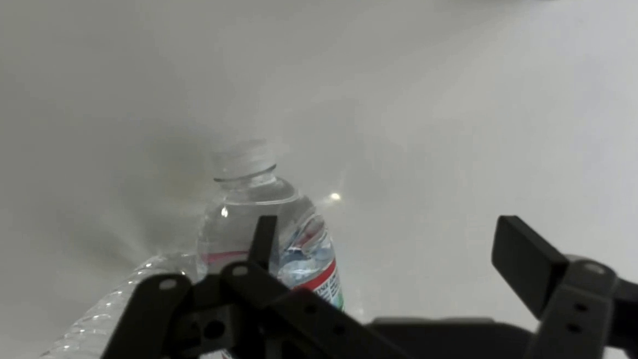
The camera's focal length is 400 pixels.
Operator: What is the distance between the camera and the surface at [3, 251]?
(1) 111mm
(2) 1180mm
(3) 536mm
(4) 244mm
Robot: 4
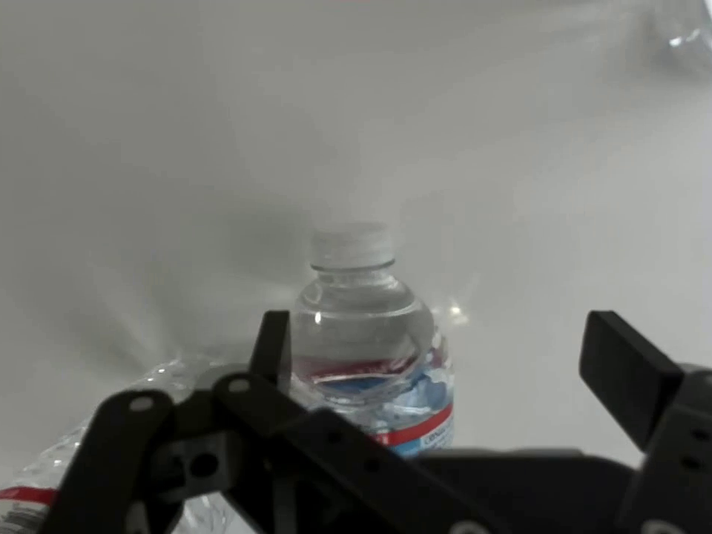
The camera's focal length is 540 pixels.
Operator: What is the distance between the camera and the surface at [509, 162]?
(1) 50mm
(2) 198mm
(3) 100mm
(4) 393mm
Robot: 2
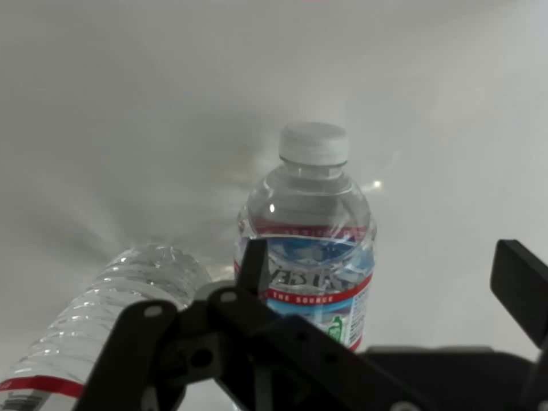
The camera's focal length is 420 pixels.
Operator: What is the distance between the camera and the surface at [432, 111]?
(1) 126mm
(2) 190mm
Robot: 2
